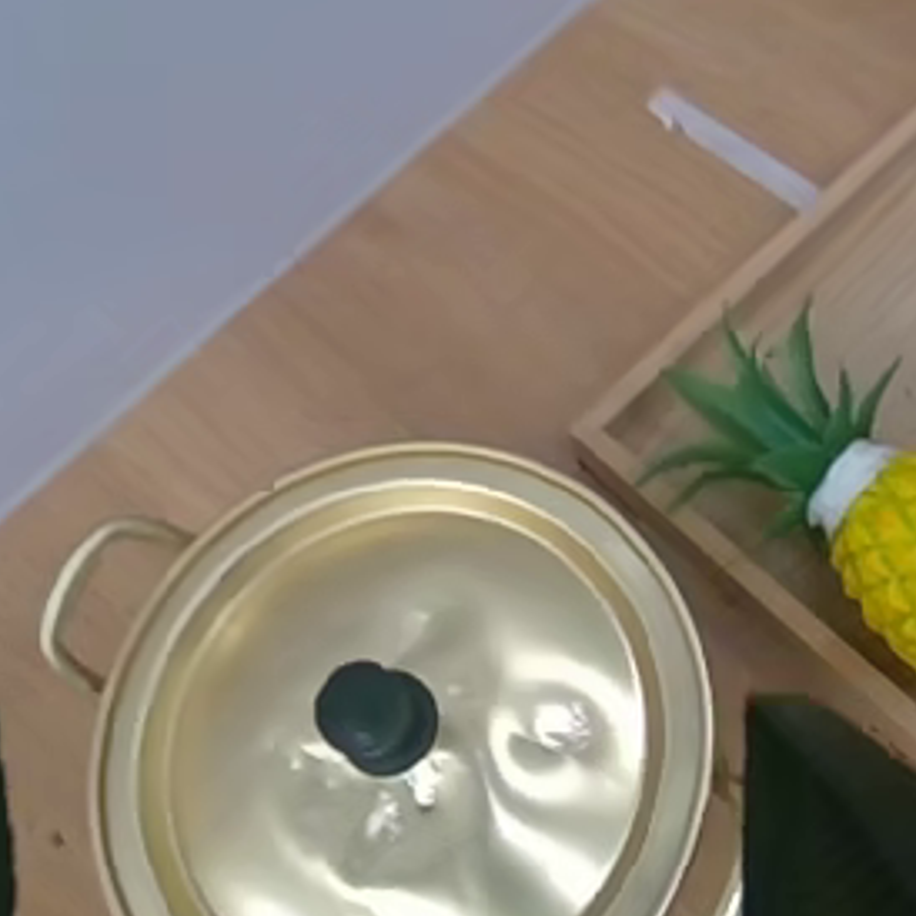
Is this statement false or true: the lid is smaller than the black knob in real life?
false
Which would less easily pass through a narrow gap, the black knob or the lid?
the lid
